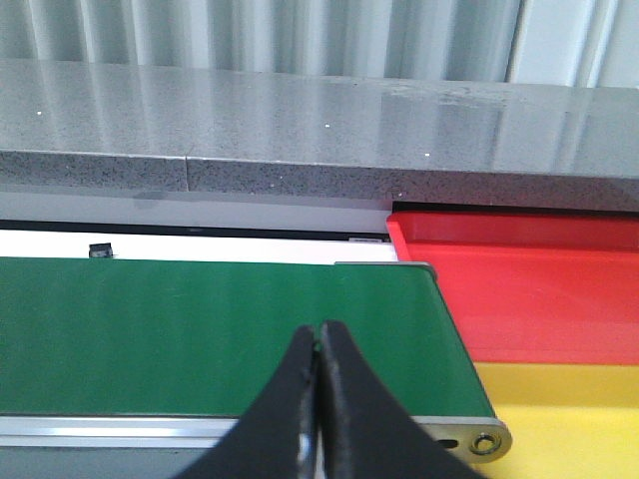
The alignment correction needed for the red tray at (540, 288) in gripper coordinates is 21.4 cm right and 15.6 cm down.
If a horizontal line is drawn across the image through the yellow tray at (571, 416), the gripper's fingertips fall above it.
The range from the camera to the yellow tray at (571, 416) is 33.7 cm.
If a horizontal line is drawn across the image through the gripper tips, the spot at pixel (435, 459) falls below it.
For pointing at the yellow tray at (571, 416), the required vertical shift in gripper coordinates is down.
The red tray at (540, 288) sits 43.0 cm from the gripper's fingertips.
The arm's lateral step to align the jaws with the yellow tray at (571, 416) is 16.9 cm right.
